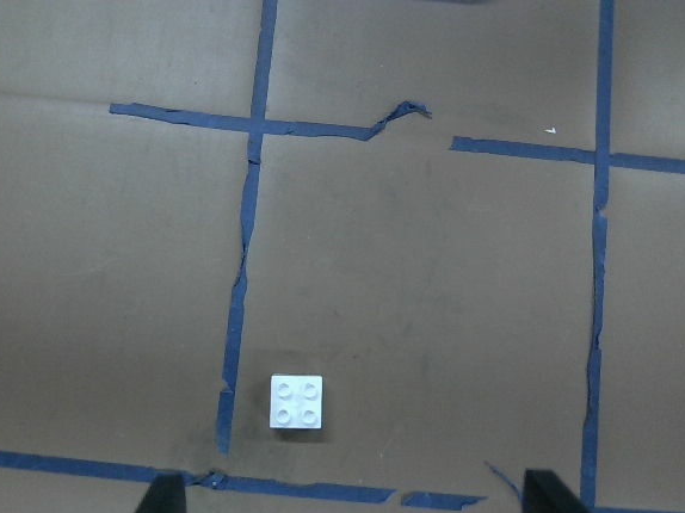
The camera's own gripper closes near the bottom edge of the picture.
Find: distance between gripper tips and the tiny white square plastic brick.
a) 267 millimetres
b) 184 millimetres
b
